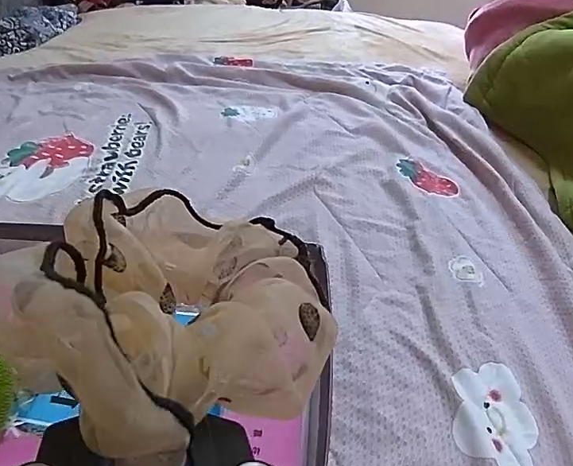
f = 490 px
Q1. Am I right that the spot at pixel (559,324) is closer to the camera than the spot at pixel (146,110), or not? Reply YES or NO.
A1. YES.

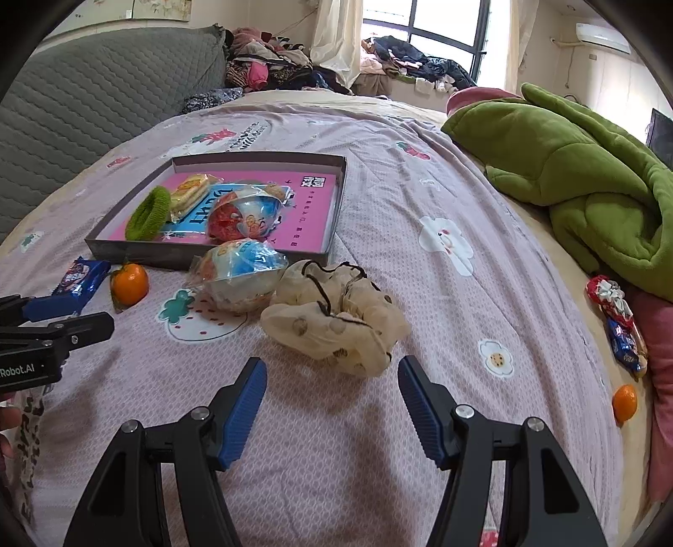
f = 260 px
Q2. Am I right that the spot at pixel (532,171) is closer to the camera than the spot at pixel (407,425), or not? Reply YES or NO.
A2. NO.

